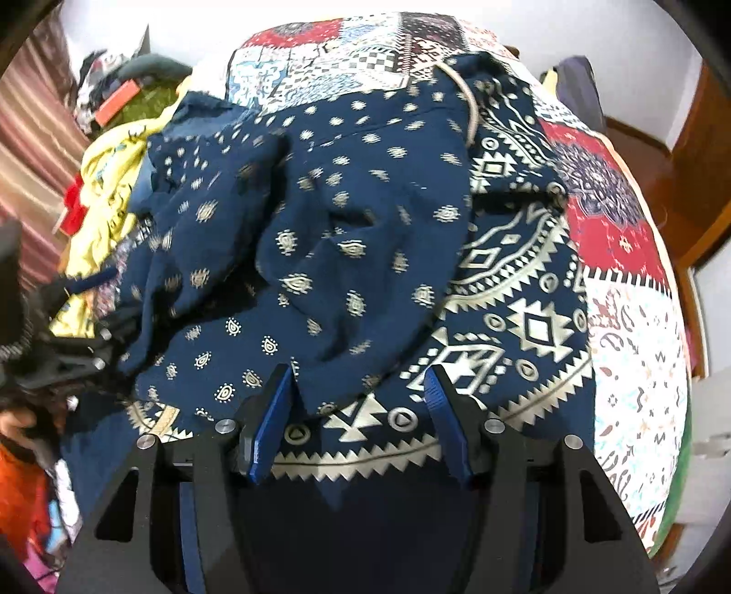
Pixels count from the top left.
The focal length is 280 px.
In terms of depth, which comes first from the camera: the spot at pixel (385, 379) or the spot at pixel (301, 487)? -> the spot at pixel (301, 487)
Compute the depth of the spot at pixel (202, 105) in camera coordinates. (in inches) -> 14.9 inches
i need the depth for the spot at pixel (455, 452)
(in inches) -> 2.8 inches
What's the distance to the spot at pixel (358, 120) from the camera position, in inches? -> 7.1 inches
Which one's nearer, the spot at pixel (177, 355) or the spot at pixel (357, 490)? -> the spot at pixel (357, 490)
